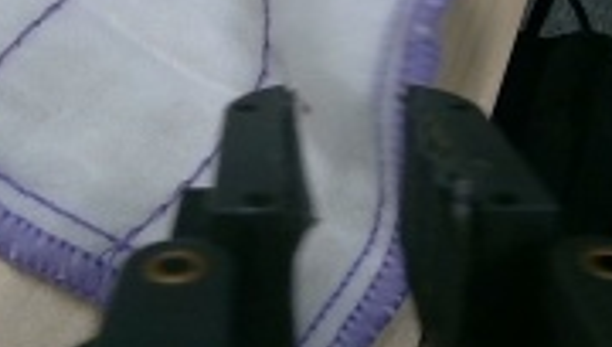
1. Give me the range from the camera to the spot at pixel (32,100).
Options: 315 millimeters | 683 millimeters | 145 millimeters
145 millimeters
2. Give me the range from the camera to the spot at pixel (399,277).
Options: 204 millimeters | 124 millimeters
124 millimeters
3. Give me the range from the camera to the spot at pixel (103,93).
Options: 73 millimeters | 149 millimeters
149 millimeters
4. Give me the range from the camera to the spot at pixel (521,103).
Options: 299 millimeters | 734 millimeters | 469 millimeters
299 millimeters
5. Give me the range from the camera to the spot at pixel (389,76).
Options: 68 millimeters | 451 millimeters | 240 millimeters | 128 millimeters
128 millimeters
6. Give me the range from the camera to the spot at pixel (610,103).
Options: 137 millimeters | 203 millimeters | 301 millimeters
301 millimeters
